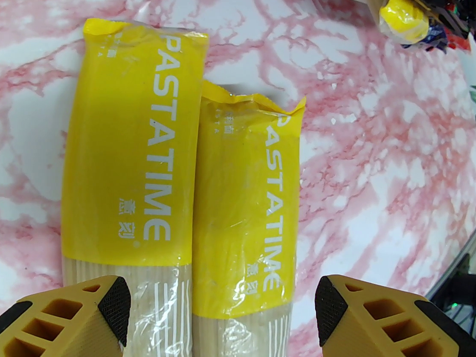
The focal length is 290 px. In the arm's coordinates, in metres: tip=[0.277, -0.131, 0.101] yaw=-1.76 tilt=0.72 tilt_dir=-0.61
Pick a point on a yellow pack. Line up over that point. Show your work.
Yellow pack: at (247, 181)
Going straight down, the gripper lands at: (164, 250)
Gap right in the image ≈ 0.052 m
Gap up in the image ≈ 0.042 m
Image right, in the arm's axes = (cos(yaw), sin(yaw)) = (cos(-1.76), sin(-1.76)) = (-0.188, -0.982)
Image up, in the arm's axes = (-sin(yaw), cos(yaw)) = (0.982, -0.188)
Move = gap right × image right + gap up × image up = 0.052 × (-0.188, -0.982) + 0.042 × (0.982, -0.188) = (0.031, -0.059) m
New position = tip + move = (0.277, -0.131) + (0.031, -0.059) = (0.308, -0.190) m
Distance to move = √(0.031² + (-0.059)²) = 0.067 m
Lined up before moving (within 0.02 m)? 0.067 ≥ 0.02, so no
